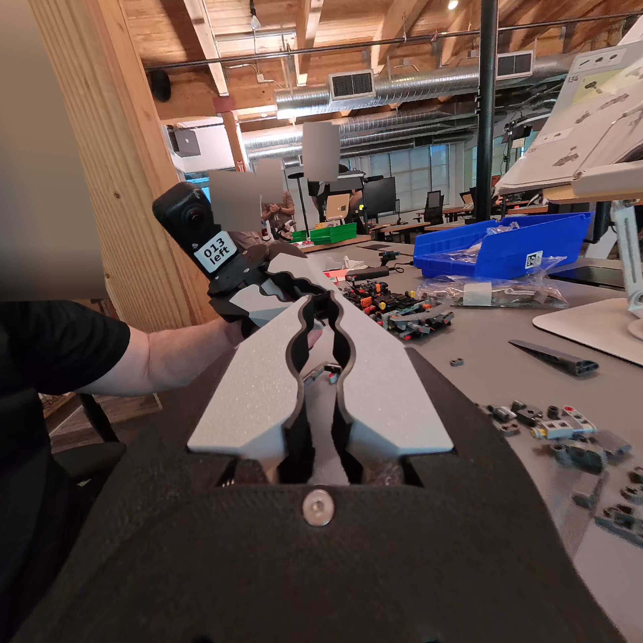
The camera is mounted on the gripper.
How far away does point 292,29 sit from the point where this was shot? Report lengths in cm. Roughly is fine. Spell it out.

Three hundred fifty-one centimetres.

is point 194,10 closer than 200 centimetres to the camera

No.

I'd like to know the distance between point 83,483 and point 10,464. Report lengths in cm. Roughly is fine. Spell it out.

Thirty-one centimetres.

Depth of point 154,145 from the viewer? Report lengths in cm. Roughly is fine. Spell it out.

Fifty-six centimetres.

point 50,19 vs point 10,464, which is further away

Point 50,19.

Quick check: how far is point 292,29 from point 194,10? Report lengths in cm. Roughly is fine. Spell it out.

One hundred thirty-eight centimetres.

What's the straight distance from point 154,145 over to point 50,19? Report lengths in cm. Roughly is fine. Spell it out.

Twenty centimetres.

